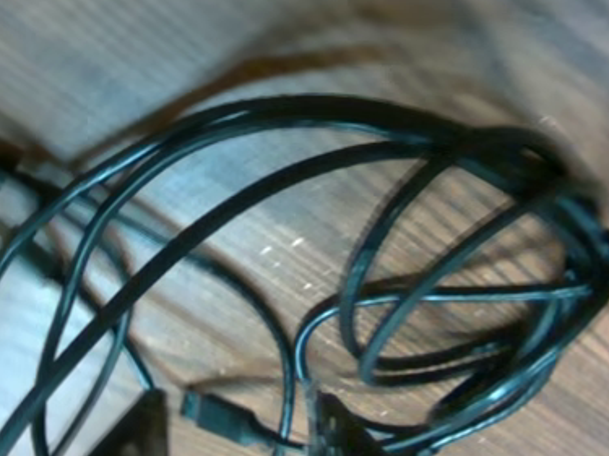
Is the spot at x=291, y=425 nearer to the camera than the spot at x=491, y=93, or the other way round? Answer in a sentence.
That's the spot at x=491, y=93.
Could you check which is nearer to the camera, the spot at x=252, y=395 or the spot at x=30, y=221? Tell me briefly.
Closer: the spot at x=30, y=221
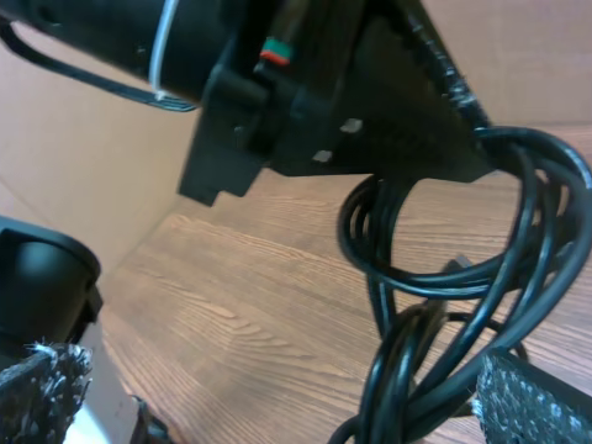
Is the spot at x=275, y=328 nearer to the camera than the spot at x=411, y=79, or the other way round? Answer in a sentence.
That's the spot at x=411, y=79.
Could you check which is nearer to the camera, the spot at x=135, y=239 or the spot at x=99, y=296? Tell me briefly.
Closer: the spot at x=99, y=296
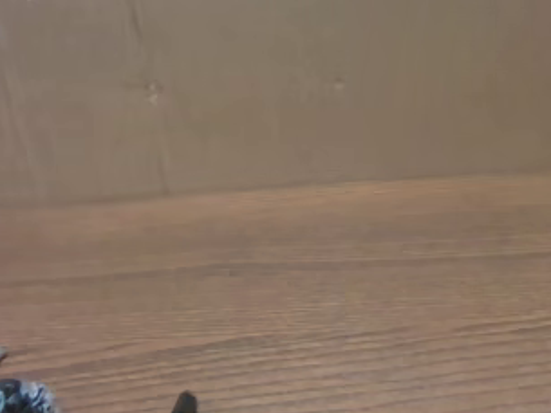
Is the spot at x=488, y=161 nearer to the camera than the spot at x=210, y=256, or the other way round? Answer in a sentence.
That's the spot at x=210, y=256.
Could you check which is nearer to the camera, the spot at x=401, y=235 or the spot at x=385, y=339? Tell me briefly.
Closer: the spot at x=385, y=339
